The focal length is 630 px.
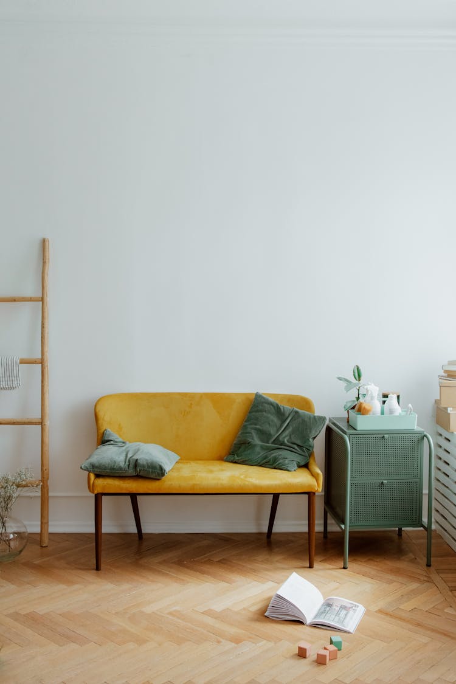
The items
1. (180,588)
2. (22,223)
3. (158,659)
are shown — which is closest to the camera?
(158,659)

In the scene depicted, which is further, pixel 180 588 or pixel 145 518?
pixel 145 518

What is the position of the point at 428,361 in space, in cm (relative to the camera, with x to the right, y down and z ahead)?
(126, 12, 396)

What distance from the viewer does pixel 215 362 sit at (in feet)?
12.8

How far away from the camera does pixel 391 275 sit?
3930 millimetres

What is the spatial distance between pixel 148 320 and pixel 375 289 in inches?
55.7

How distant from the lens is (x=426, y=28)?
12.5 ft

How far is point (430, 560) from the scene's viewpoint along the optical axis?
342 centimetres

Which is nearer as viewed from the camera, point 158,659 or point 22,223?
point 158,659

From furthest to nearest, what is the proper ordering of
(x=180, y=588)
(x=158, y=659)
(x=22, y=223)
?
(x=22, y=223)
(x=180, y=588)
(x=158, y=659)

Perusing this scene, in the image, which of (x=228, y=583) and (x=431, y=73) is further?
(x=431, y=73)

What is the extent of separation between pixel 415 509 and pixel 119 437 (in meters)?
1.72

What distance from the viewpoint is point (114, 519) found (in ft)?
12.8

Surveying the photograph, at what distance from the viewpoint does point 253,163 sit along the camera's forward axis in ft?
12.7

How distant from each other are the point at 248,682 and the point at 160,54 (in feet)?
11.1

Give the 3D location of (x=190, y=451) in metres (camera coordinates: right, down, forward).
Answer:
(-0.23, 0.65, 3.75)

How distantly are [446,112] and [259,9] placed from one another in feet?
4.24

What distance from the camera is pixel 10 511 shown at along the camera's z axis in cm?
379

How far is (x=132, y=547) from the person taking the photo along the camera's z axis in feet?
11.9

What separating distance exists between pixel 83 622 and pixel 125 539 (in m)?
1.04

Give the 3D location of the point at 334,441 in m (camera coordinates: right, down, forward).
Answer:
(0.62, 0.58, 3.71)

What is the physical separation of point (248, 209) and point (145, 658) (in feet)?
8.29

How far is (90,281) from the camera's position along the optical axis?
3.86m
